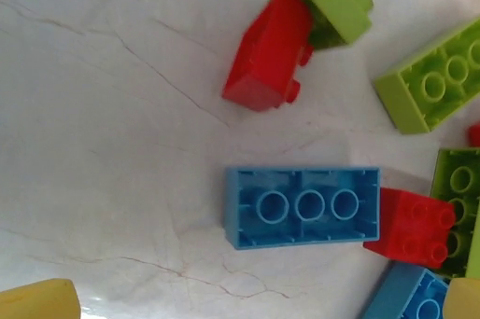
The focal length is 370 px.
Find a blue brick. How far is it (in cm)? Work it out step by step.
Position in the image: (278, 207)
Edge pixels: (302, 168), (302, 243)
Apparent span = 243 − 168 = 75 px
Real span ≈ 3.0 cm
Distance = focal length × real span / apparent span = 370 × 3.0 / 75 = 14.8 cm
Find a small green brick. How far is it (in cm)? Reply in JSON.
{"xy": [339, 9], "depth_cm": 10.8}
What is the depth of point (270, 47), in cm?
11.9
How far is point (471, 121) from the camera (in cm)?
20.1
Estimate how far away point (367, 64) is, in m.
0.181
